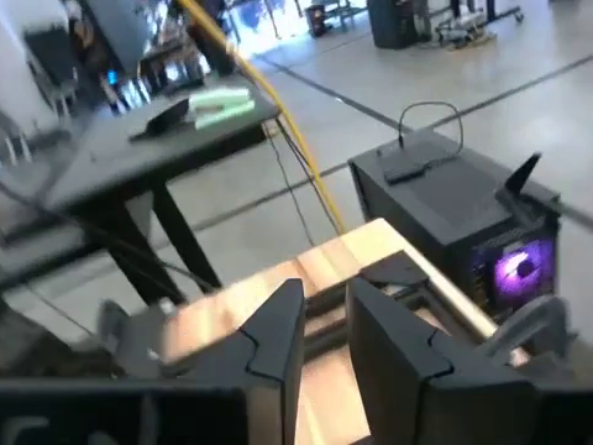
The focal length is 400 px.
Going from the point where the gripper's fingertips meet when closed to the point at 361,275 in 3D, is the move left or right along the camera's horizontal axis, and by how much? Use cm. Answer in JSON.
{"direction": "right", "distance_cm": 7.0}

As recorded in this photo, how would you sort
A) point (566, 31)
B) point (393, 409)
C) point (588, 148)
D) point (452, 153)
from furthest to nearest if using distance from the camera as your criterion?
point (566, 31) → point (588, 148) → point (452, 153) → point (393, 409)

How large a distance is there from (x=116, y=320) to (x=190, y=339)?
10.4cm

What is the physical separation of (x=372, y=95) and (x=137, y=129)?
109.26 inches

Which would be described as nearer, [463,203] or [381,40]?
[463,203]

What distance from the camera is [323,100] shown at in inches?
141.16

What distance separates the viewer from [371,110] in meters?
3.119

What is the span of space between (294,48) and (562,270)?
15.745 ft

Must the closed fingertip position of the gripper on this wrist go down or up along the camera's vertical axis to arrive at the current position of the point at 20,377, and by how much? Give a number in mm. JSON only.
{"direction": "down", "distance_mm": 109}

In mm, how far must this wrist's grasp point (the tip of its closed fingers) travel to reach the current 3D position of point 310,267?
453

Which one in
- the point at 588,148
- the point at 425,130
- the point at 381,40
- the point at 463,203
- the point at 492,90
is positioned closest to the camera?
the point at 463,203

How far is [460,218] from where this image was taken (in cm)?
80.0

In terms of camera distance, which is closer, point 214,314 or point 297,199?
point 214,314

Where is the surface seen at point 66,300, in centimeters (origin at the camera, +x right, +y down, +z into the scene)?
(-123.1, 41.9, 212.2)

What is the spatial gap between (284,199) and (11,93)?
10.350 ft

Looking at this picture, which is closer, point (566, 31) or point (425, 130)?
point (425, 130)

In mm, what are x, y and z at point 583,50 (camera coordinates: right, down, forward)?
(2025, -1215, 2830)

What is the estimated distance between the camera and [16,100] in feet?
12.447

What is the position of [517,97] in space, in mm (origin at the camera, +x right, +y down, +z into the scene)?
(1419, -807, 2584)

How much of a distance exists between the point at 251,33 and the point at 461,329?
16.350 ft

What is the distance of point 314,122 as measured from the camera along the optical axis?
10.491 ft

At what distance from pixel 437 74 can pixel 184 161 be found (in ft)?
10.251

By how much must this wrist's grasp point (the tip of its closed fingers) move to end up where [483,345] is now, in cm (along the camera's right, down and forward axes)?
(15.2, 8.7, 23.7)

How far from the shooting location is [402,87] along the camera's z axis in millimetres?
3338

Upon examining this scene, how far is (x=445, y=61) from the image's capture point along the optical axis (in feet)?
11.503

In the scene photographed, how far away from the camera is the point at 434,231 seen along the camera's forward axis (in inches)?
31.10

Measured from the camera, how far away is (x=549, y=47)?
3.039 meters
